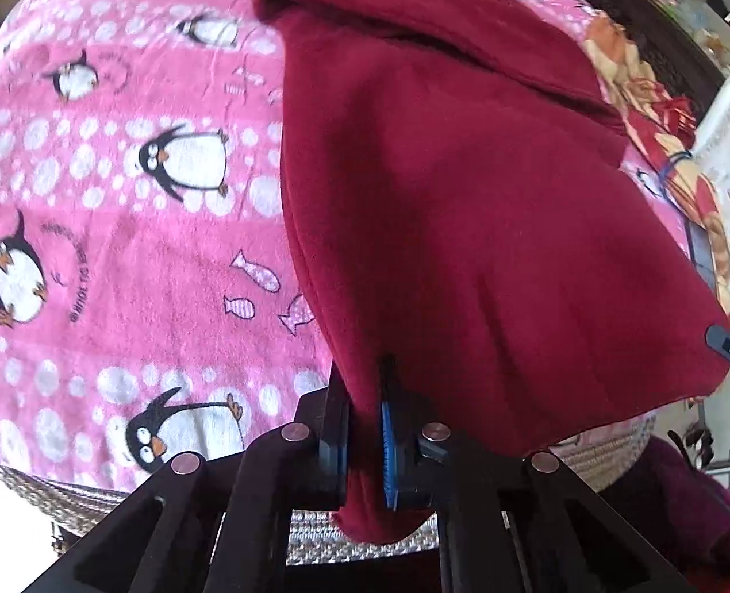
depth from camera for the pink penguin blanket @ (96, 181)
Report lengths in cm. I'd estimate 13.9 cm.
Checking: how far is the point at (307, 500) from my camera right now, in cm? 7.2 cm.
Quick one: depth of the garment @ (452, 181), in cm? The camera is 18.2 cm from the garment @ (452, 181).
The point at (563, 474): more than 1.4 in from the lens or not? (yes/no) Yes.
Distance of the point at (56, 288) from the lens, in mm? That's 116 mm.
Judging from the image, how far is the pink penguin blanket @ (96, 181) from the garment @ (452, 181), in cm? roughly 19.4 cm
